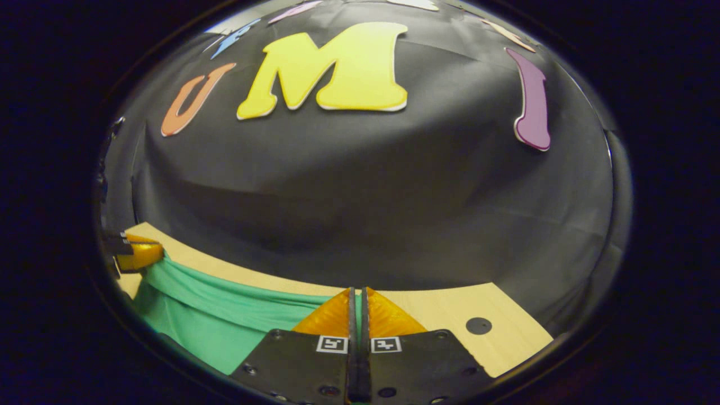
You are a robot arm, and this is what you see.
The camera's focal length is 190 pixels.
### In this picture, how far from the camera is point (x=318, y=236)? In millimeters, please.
Around 309 millimeters.

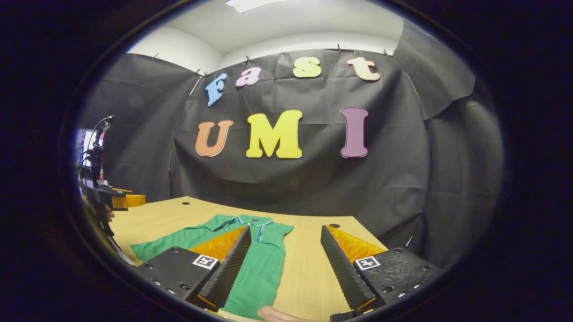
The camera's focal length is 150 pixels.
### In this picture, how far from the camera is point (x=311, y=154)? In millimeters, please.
Around 740 millimeters.

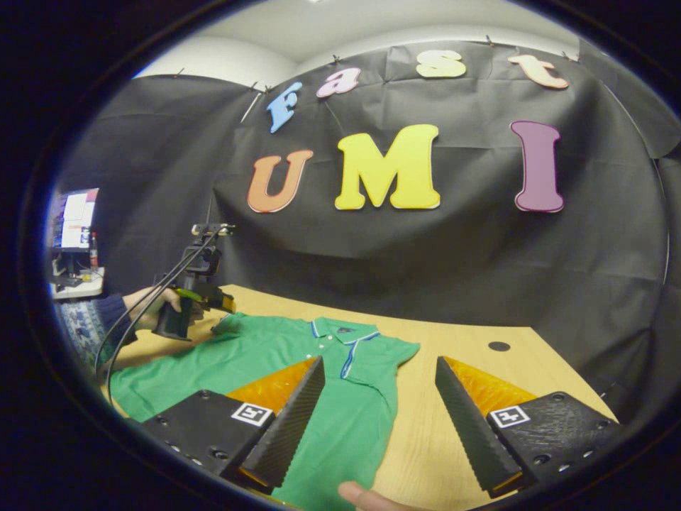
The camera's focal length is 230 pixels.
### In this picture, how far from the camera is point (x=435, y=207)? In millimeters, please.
Around 558 millimeters.

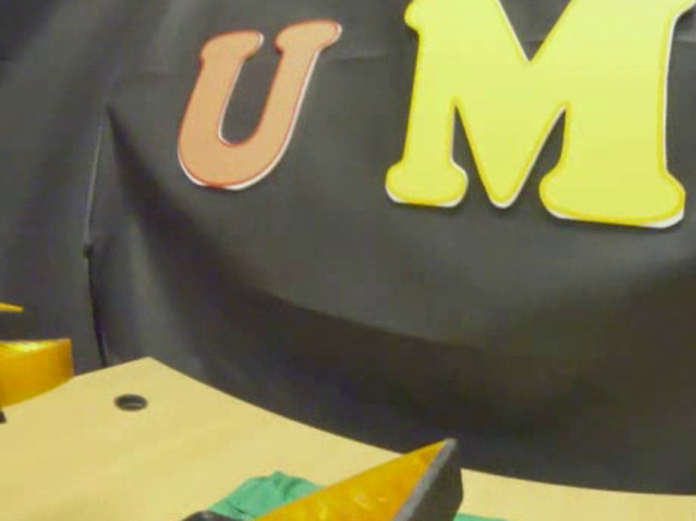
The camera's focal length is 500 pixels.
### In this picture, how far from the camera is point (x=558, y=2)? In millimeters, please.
Around 429 millimeters.

